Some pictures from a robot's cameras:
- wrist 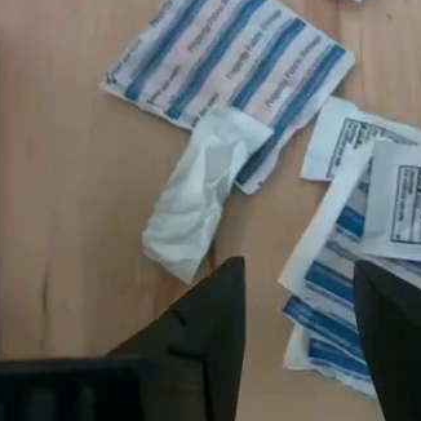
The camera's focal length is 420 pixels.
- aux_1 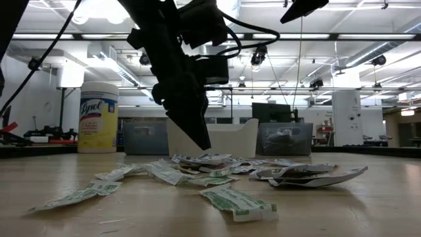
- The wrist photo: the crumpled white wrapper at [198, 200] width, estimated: 0.8 in
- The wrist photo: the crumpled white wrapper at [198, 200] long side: 2.2 in
